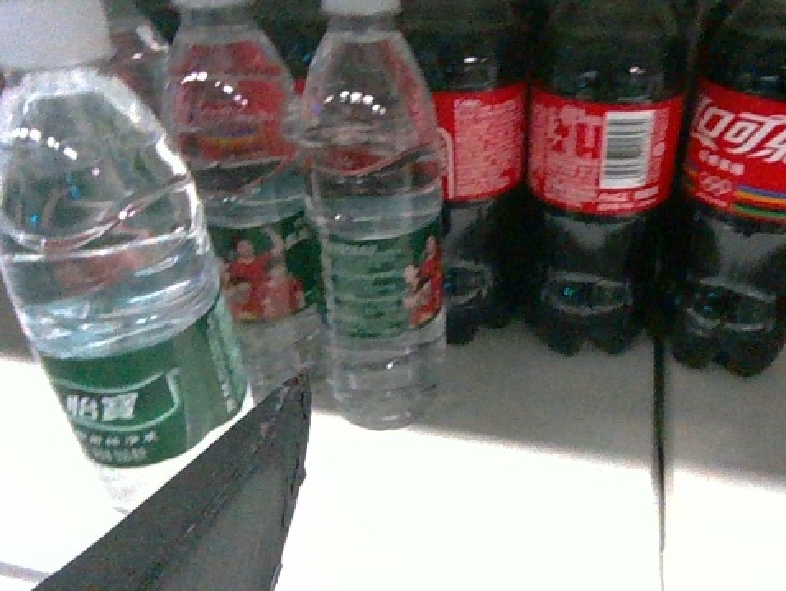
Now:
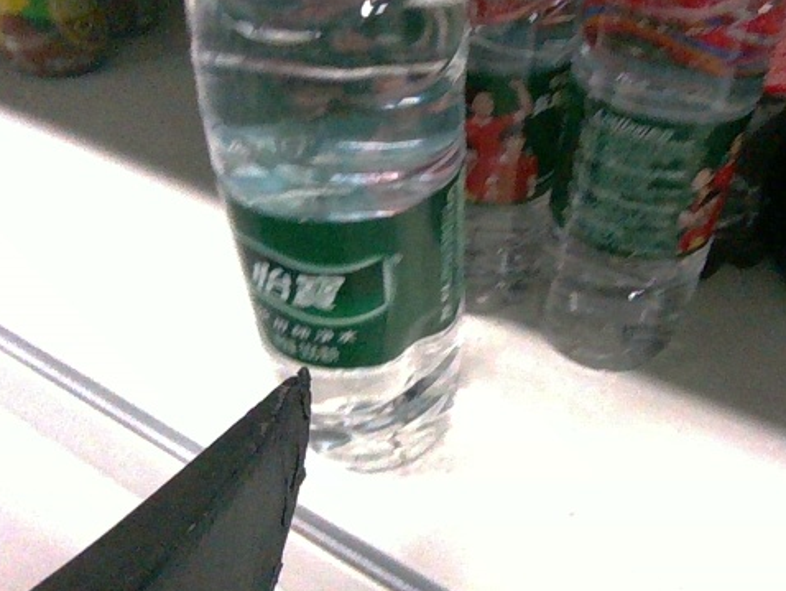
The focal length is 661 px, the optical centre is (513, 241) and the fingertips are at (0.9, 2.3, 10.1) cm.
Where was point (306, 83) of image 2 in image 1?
[85, 262]
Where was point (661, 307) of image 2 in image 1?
[418, 369]
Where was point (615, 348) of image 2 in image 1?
[394, 408]
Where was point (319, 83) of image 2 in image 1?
[95, 261]
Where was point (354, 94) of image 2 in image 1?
[122, 264]
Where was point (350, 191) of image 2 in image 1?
[132, 331]
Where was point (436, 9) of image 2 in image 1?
[169, 195]
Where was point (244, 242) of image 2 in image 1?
[57, 383]
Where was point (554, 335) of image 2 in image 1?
[349, 409]
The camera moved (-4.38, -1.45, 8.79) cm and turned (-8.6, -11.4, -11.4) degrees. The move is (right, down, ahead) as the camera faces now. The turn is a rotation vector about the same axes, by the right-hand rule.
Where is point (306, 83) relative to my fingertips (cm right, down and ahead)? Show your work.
Same point in image 1: (85, 262)
Lens distortion: too large to triangulate
Depth ≈ 13.4 cm
Right of the camera = (x − centre x) × depth / focal length = (306 − 513) × 13.4 / 661 = -4.2 cm
Down from the camera = (y − centre y) × depth / focal length = (83 − 241) × 13.4 / 661 = -3.2 cm
From the fingertips = (right, down, depth) − fingertips = (-4.2, -3.2, 13.4) − (0.9, 2.3, 10.1) = (-5.1, -5.5, 3.3) cm
Would the fingertips close on that exact spot? no
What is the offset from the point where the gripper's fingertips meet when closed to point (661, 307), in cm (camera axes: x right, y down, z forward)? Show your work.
Same point in image 1: (418, 369)
Lens distortion: small
With the camera's turn undone = (418, 369) rotated by (8.6, 11.4, 11.4) degrees = (537, 260)
Shift in x = 537 − 661 = -124 px
Pixels from centre = 537 − 513 = 24 px
Depth = (focal length × move right − pixels from centre × move ahead) / shift = (661 × (-4.38) − 24 × 8.79) / (-124) = (-2895.18 − 210.96) / (-124) = -3106.14 / (-124) = 25.0 cm
Right of the camera = (x − centre x) × depth / focal length = (661 − 513) × 25.0 / 661 = 5.6 cm
Down from the camera = (y − centre y) × depth / focal length = (307 − 241) × 25.0 / 661 = 2.5 cm
From the fingertips = (right, down, depth) − fingertips = (5.6, 2.5, 25.0) − (0.9, 2.3, 10.1) = (4.7, 0.2, 14.9) cm
Would the fingertips close on that exact spot? no
